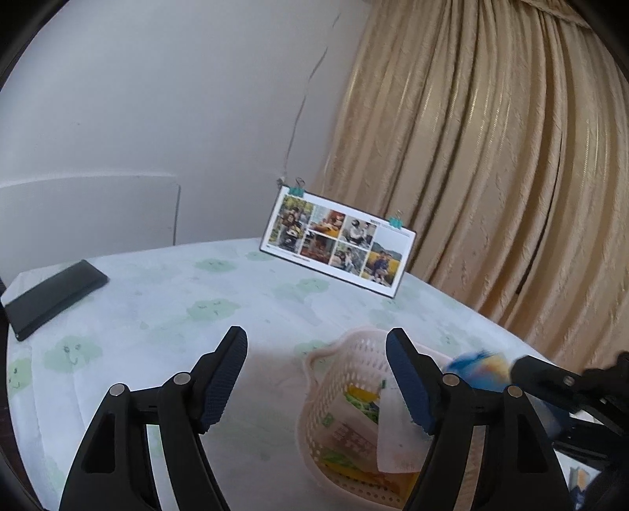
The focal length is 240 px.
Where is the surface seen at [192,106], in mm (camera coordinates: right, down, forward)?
(-408, -533, 596)

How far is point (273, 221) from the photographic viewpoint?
1.574 feet

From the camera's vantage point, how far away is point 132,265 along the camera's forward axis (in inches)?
11.27

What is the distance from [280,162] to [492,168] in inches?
34.53

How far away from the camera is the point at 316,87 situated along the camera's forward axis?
0.90 metres

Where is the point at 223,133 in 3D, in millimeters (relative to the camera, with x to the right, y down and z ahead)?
(-333, -484, 738)

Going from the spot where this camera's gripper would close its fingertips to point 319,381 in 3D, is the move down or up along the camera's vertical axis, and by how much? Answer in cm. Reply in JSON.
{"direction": "down", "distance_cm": 3.9}

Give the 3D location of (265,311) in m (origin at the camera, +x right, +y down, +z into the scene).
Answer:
(-0.065, 0.059, 0.310)

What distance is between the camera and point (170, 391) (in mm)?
61

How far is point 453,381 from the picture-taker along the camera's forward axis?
6.7 centimetres

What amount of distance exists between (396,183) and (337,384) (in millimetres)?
933

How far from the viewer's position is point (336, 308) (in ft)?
1.23

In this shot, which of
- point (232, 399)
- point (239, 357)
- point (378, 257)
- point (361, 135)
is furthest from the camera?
point (361, 135)

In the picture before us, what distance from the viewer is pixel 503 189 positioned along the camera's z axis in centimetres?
70.4

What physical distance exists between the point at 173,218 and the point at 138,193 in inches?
6.86

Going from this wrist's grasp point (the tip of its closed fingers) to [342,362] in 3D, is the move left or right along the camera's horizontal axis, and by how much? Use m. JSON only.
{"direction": "right", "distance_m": 0.022}

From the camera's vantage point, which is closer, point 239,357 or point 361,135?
point 239,357

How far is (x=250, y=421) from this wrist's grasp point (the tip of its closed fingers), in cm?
11.1

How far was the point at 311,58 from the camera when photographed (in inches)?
31.07

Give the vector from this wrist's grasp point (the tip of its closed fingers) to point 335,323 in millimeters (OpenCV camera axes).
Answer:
(28, 45, 203)

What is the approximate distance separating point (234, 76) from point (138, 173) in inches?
18.73

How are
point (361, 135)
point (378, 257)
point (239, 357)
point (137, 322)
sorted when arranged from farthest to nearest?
point (361, 135)
point (378, 257)
point (137, 322)
point (239, 357)

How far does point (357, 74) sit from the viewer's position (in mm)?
941

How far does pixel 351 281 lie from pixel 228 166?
26.58 inches

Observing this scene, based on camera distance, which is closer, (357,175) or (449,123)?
(449,123)

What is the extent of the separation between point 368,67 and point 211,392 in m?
1.40

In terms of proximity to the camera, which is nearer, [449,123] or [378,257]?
[378,257]
